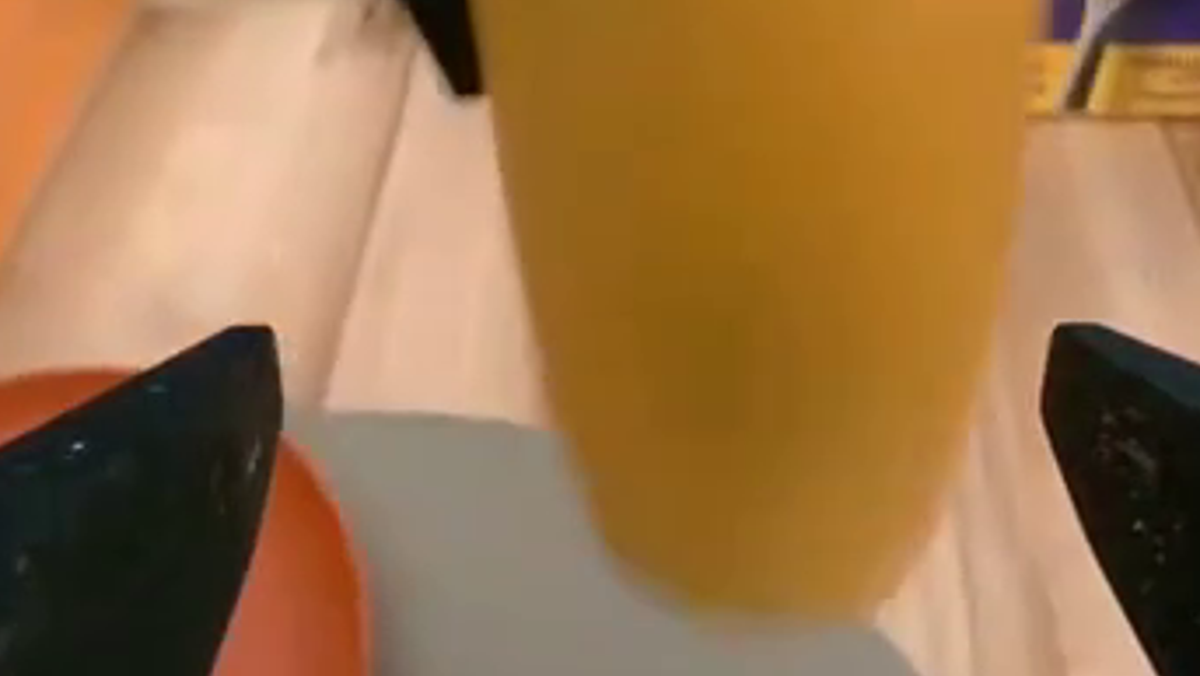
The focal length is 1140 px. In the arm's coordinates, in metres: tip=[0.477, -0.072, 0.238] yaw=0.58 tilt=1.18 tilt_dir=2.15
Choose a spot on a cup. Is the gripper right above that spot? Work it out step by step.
Cup: pixel (753, 201)
Spot straight below the gripper: below the image
Gap right in the image ≈ 0.011 m
Gap up in the image ≈ 0.025 m
Image right, in the arm's axes = (cos(yaw), sin(yaw)) = (cos(0.58), sin(0.58)) = (0.836, 0.548)
Image up, in the arm's axes = (-sin(yaw), cos(yaw)) = (-0.548, 0.836)
Move = gap right · image right + gap up · image up = 0.011 · (0.836, 0.548) + 0.025 · (-0.548, 0.836) = (-0.005, 0.027) m
Goal = tip + move = (0.477, -0.072) + (-0.005, 0.027) = (0.472, -0.045) m
Distance to move = √((-0.005)² + 0.027²) = 0.027 m
Lined up (within 0.02 m)? 0.027 ≥ 0.02, so no
